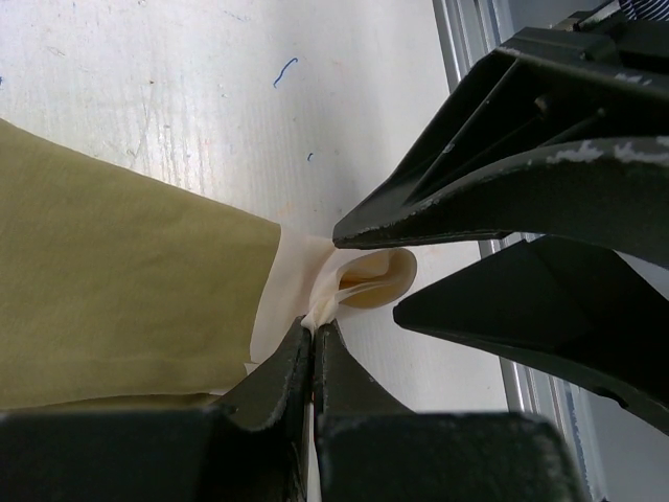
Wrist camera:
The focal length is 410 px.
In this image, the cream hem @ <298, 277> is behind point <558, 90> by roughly 3.5 in.
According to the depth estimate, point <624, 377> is 4.2 in from the camera.
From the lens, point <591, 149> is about 2.5 in away.
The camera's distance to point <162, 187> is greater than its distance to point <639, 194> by 3.7 in.
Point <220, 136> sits 7.0 in from the camera.
